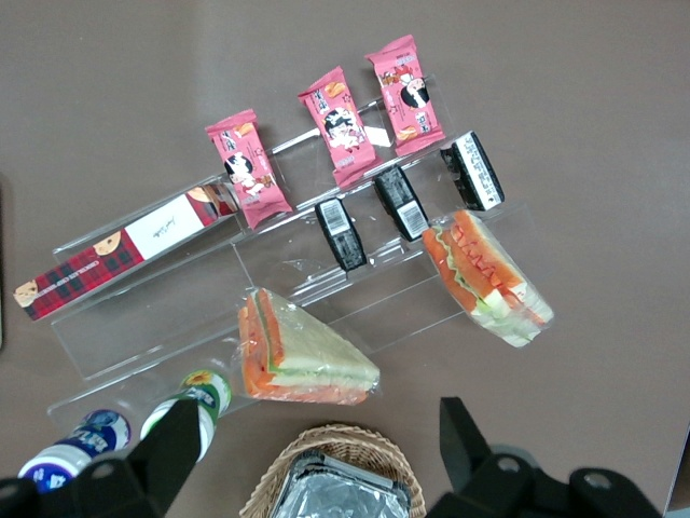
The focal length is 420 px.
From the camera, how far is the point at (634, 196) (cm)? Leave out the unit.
54.0
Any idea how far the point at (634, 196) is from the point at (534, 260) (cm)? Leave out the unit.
15.3
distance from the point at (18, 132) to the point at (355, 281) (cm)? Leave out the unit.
46.7
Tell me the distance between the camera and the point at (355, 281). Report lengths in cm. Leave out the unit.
54.9
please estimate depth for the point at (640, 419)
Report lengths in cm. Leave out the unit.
58.7
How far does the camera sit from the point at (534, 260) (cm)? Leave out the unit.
55.2
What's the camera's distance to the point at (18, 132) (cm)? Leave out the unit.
52.1
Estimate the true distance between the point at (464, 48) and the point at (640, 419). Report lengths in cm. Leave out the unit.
56.7
